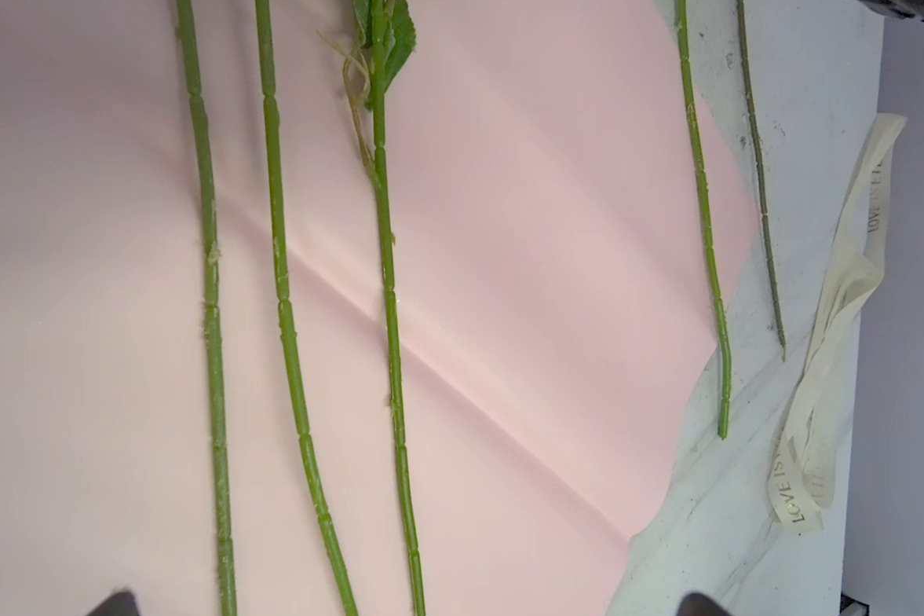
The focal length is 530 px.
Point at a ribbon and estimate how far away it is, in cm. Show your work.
Pixel: (847, 284)
Edges: (790, 531), (884, 113)
Size in the image = sqrt((884 - 790)**2 + (531 - 113)**2) = 428 px
True size ~ 38.9 cm
Depth = focal length * true size / size in the image = 530 * 38.9 / 428 = 48.2 cm
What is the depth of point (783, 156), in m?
0.428
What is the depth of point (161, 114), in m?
0.186
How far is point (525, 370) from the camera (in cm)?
28.8
